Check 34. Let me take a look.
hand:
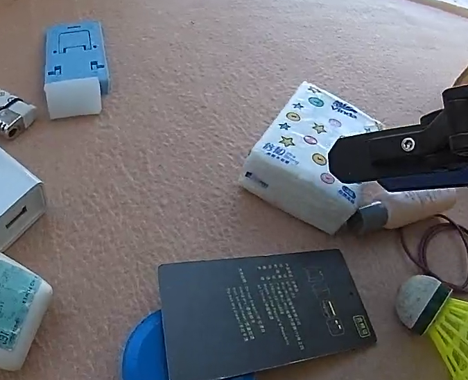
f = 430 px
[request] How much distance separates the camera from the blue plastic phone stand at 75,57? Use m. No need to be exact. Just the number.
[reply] 0.24
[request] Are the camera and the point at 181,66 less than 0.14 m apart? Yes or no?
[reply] No.
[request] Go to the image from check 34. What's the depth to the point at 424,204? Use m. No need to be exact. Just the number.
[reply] 0.22
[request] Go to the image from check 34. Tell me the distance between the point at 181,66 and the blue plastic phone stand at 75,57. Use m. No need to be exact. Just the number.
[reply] 0.07
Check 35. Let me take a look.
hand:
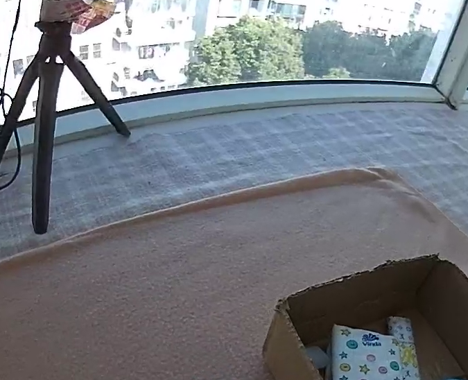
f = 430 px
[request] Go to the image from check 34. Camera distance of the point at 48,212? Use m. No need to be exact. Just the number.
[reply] 0.18
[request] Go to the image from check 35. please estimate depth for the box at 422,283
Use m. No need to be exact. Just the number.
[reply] 0.34
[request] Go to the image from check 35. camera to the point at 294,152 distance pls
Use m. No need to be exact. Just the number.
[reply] 0.55
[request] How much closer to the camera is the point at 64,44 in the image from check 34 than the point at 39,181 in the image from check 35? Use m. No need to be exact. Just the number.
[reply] 0.12
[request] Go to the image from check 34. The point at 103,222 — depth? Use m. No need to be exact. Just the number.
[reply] 0.19
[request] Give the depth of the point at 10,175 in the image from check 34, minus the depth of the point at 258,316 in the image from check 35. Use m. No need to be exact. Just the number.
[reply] -0.16
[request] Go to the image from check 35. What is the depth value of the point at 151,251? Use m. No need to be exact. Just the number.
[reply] 0.37
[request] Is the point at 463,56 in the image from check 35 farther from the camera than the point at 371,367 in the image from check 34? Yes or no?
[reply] Yes.
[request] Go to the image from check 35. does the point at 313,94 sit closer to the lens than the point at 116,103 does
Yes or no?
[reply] No.
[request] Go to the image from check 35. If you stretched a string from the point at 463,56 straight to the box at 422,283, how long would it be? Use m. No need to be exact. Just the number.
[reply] 0.68
